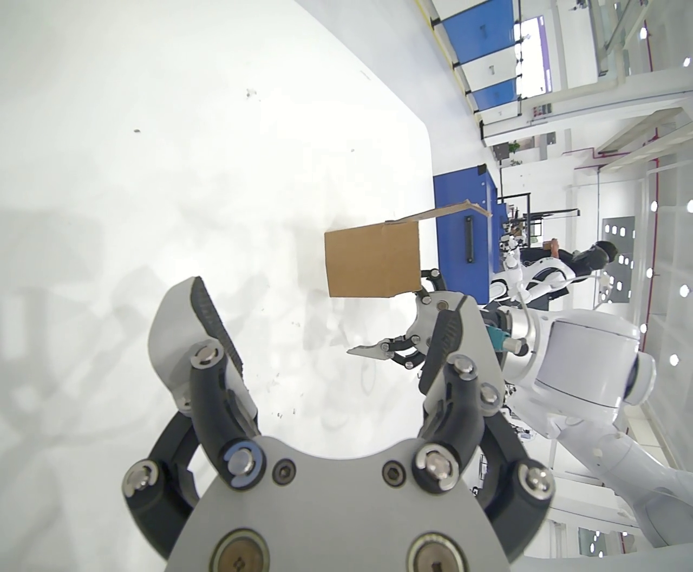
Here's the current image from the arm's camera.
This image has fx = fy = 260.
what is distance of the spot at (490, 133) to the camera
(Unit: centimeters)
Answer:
~521.2cm
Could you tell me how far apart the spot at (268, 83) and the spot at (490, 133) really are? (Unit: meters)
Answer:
~6.717m
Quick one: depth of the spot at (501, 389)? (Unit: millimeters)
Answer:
~82mm
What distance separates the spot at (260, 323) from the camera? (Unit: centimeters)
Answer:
~23.4cm
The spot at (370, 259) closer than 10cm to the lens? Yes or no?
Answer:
No
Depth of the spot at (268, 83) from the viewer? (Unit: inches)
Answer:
~9.5in
